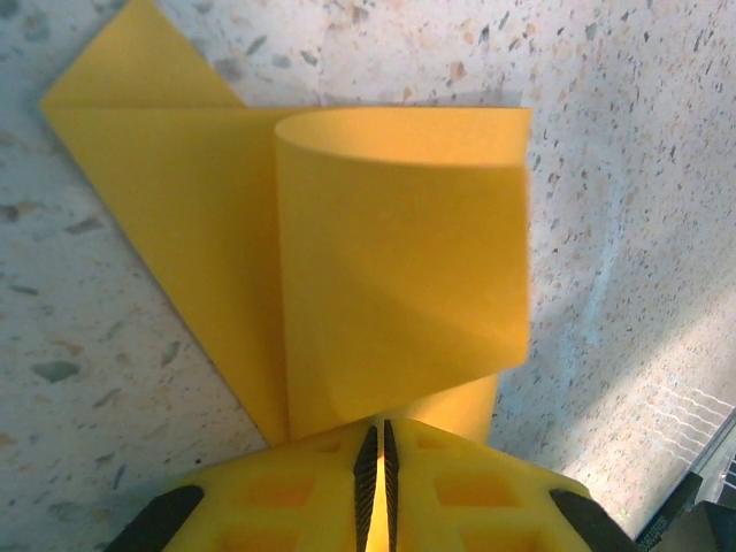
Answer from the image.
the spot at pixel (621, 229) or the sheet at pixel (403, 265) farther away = spot at pixel (621, 229)
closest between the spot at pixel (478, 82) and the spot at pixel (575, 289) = spot at pixel (478, 82)
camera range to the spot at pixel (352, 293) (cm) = 7.5
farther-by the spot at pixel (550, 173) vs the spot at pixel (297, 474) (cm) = 3.6
